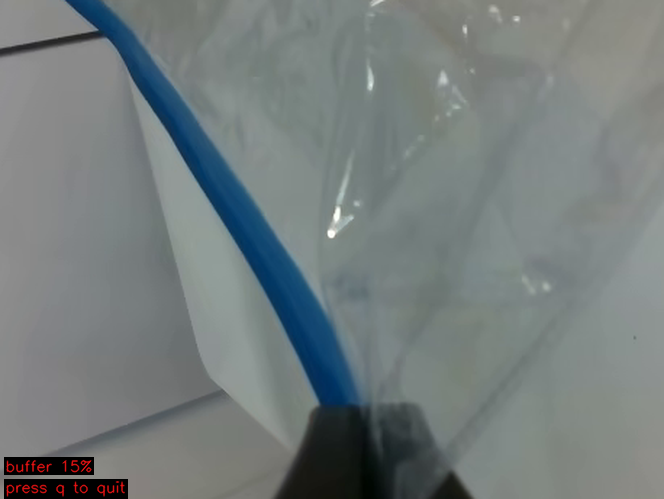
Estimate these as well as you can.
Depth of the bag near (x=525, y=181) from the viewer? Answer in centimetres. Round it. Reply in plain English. The camera is separated from the bag near (x=525, y=181) by 30 cm.
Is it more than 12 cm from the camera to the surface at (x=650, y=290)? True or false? True.
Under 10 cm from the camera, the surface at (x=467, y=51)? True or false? False.
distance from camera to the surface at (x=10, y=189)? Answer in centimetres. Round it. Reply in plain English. The surface at (x=10, y=189) appears at a camera distance of 64 cm.
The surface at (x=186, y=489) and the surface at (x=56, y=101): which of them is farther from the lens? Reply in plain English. Measured from the camera, the farther of the surface at (x=186, y=489) and the surface at (x=56, y=101) is the surface at (x=186, y=489).
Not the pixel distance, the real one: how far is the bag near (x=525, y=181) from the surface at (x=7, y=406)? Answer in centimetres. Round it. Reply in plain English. The bag near (x=525, y=181) and the surface at (x=7, y=406) sit about 51 cm from each other.
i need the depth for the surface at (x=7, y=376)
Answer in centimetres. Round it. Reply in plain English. The surface at (x=7, y=376) has a depth from the camera of 67 cm.
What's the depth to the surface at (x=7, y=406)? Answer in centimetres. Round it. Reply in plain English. The surface at (x=7, y=406) lies at roughly 68 cm from the camera.
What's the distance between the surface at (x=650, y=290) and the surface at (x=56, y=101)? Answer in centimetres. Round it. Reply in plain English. The straight-line distance between the surface at (x=650, y=290) and the surface at (x=56, y=101) is 49 cm.
